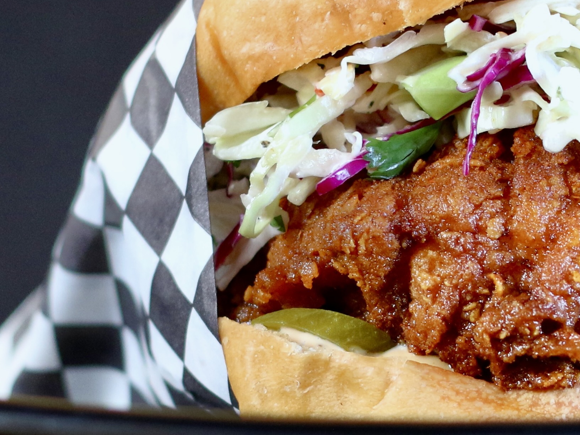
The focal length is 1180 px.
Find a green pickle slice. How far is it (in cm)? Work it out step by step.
Position in the image: (330, 328)
Endpoints: (252, 319), (393, 341)
Apparent span = sqrt((393 - 252)^2 + (341 - 319)^2) = 143 px
Real span: about 2.8 cm
Depth = focal length * real span / apparent span = 1180 * 2.8 / 143 = 23.1 cm
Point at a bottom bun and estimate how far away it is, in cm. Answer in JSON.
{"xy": [481, 401], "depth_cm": 21.6}
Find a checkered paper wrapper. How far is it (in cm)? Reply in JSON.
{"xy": [163, 253], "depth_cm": 25.3}
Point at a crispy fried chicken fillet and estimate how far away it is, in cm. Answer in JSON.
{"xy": [530, 252], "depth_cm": 22.1}
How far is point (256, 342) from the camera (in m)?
0.232
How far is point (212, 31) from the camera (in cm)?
24.4
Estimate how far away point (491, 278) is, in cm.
22.0
